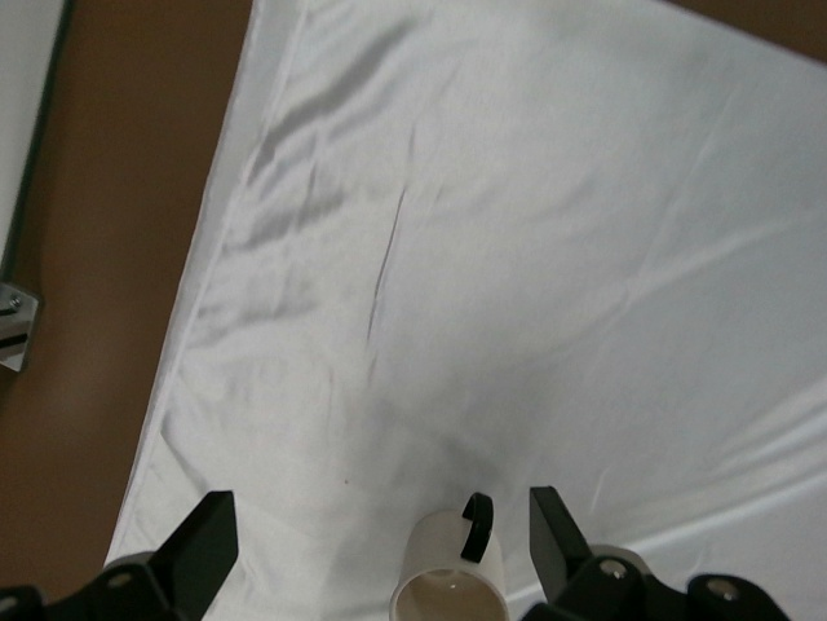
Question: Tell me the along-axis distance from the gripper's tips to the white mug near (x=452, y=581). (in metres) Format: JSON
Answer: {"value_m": 0.266}

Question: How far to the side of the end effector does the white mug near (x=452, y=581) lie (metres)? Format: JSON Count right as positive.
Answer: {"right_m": 0.046}

